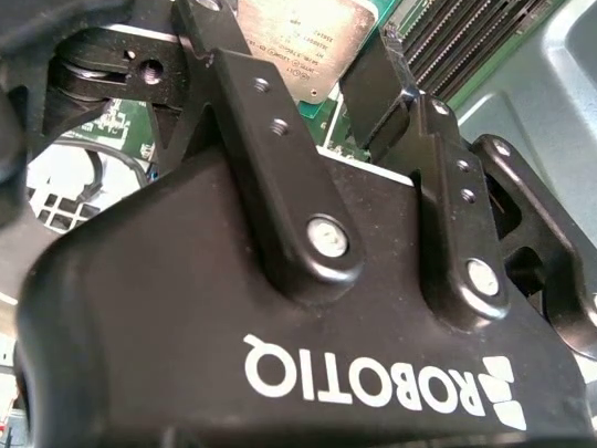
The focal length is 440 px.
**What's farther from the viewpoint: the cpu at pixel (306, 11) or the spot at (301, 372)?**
The cpu at pixel (306, 11)

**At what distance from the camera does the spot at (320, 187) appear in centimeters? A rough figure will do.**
8cm

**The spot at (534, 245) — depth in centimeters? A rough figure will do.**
12cm

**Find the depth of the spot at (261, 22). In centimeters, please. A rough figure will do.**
14cm

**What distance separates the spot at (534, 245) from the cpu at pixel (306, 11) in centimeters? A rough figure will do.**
10cm

